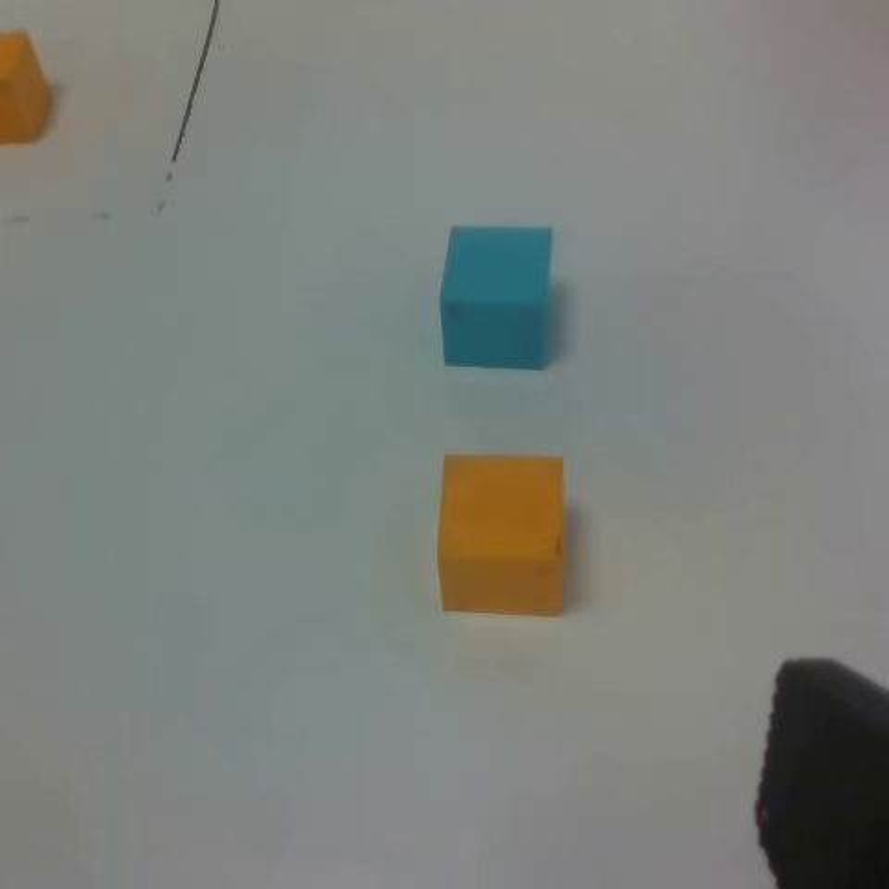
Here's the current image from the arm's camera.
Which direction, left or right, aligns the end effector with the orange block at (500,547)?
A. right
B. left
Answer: A
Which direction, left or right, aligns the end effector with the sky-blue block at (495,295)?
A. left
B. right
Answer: B
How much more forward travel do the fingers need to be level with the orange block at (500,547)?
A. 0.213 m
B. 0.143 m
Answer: A
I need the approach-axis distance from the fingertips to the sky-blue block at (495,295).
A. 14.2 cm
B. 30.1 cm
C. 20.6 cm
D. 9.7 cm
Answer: B
